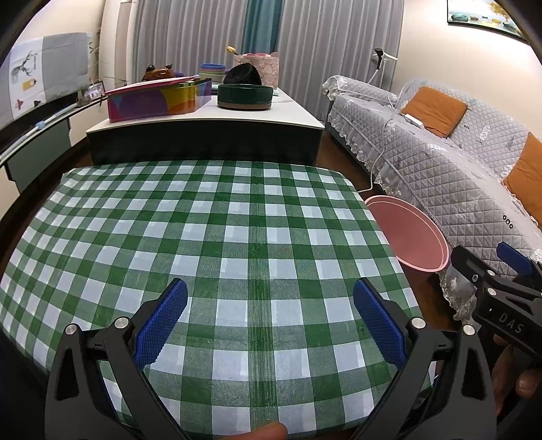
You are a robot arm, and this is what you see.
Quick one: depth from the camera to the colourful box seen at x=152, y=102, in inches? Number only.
14.1
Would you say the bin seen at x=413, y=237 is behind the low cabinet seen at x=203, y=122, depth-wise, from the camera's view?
Yes
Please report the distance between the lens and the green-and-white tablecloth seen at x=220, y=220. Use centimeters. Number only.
30.1
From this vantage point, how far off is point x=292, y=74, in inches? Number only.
70.5
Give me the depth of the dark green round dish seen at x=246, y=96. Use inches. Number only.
16.7
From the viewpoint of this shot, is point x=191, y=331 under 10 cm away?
No
